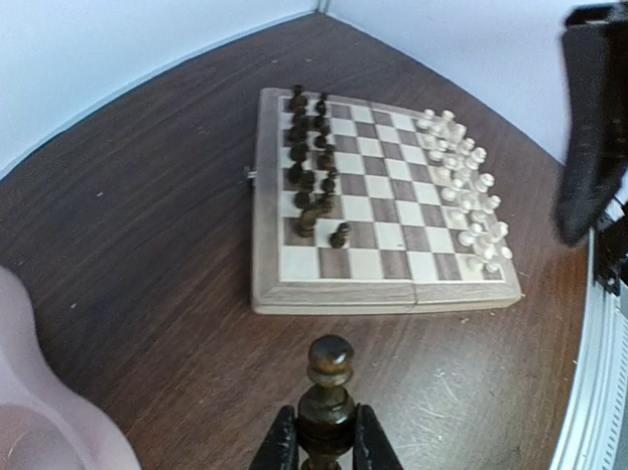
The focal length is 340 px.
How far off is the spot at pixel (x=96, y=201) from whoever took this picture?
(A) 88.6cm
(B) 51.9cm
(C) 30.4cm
C
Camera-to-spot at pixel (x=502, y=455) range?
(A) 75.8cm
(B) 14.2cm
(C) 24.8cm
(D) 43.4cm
C
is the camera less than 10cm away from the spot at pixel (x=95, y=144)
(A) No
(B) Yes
A
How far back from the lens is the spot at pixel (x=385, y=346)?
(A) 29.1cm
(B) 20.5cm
A
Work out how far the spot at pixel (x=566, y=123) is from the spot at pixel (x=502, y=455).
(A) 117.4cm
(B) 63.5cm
B
